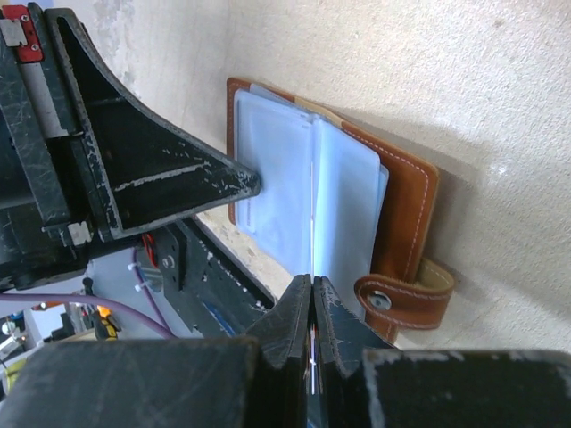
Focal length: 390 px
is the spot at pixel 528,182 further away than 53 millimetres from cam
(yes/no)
Yes
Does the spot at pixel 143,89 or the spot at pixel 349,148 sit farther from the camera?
The spot at pixel 143,89
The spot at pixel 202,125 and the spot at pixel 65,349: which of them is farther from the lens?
The spot at pixel 202,125
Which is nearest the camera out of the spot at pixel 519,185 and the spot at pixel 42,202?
The spot at pixel 519,185
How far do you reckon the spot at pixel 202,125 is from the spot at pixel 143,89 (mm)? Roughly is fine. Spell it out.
One hundred five millimetres
